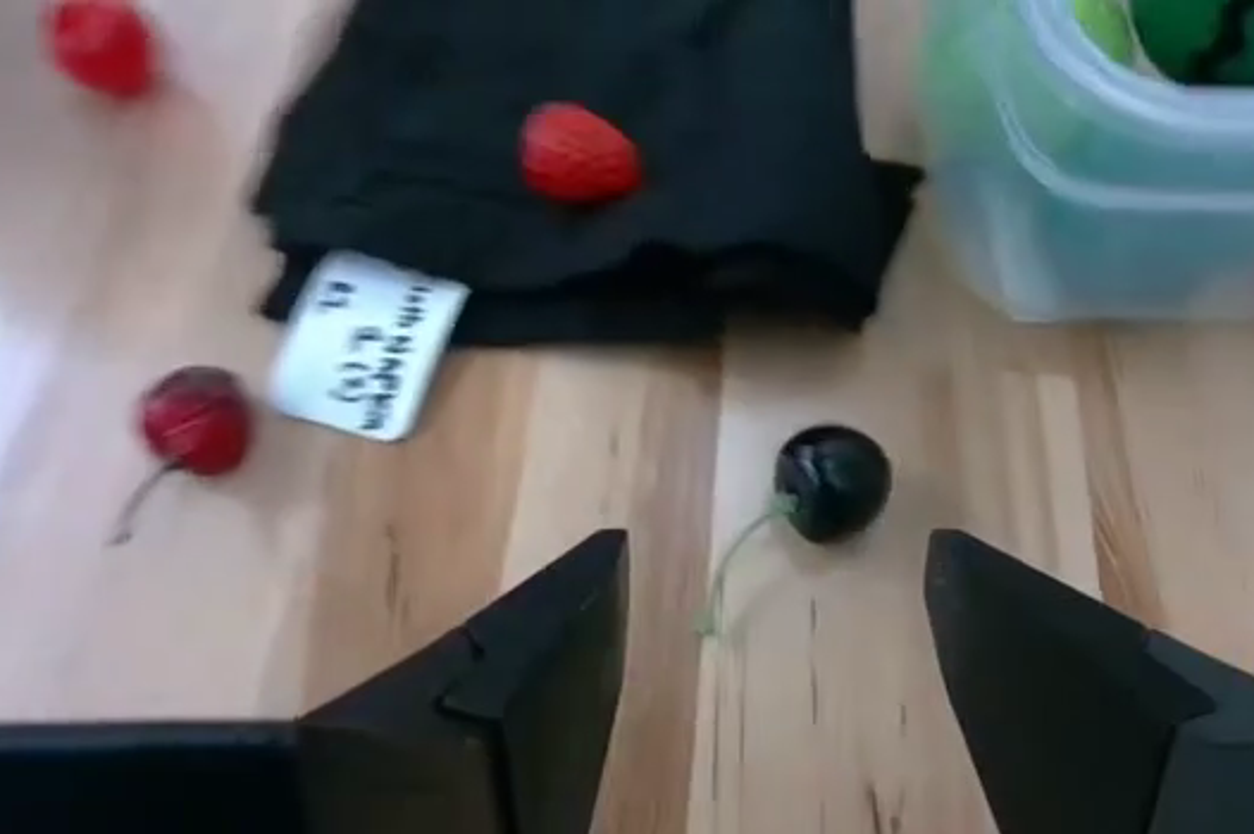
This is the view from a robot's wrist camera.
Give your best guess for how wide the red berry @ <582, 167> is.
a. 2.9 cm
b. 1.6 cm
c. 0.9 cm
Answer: a.
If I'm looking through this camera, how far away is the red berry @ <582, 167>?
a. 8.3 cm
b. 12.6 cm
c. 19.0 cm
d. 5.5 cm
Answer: c.
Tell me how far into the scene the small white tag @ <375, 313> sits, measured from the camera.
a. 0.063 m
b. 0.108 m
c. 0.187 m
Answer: c.
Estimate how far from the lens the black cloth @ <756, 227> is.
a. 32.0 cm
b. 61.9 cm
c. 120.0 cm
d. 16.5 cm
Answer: d.
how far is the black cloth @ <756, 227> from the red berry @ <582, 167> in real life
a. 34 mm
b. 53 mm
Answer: b.
